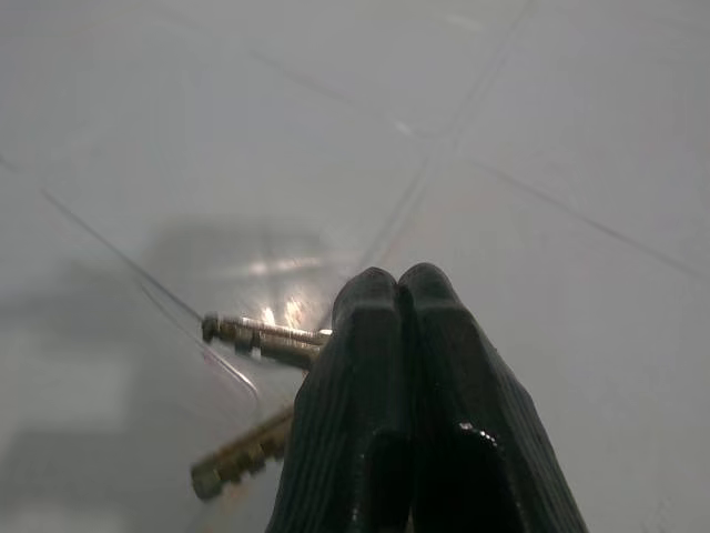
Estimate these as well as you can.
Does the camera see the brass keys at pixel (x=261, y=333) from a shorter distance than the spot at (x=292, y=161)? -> yes
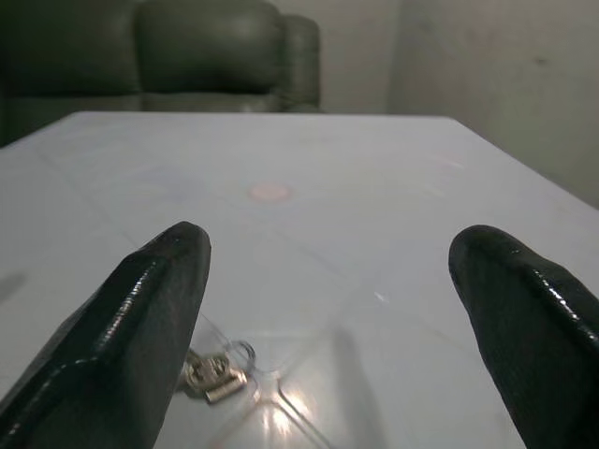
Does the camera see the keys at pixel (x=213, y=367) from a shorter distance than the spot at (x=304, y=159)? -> yes
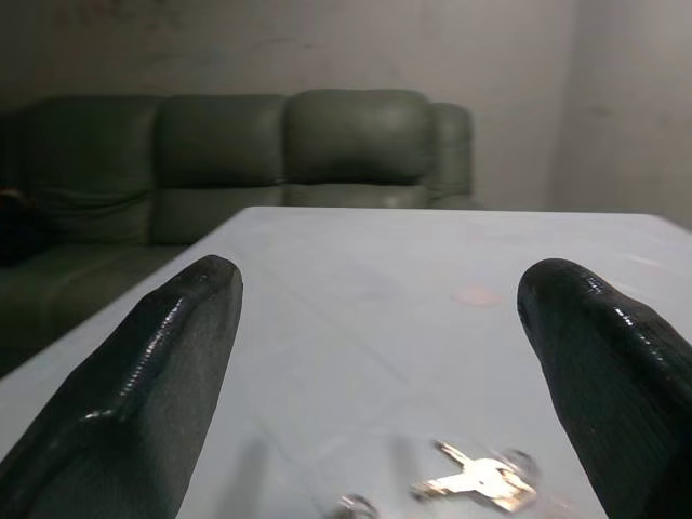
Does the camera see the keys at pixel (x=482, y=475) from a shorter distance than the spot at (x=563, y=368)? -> no
